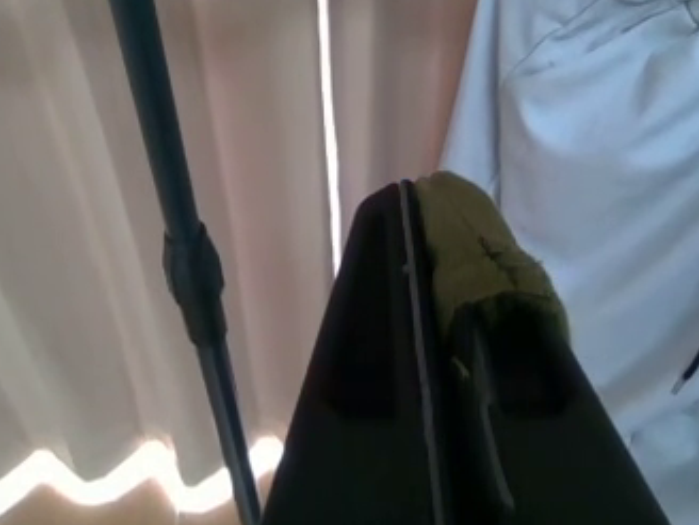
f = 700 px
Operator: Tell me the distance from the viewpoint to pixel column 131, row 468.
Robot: 120.4 centimetres
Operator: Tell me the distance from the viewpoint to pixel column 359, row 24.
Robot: 62.2 centimetres
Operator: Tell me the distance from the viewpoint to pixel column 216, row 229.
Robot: 84.8 centimetres
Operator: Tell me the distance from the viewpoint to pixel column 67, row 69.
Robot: 64.1 centimetres
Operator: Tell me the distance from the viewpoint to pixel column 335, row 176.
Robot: 74.9 centimetres
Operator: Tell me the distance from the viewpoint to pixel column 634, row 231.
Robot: 48.9 centimetres
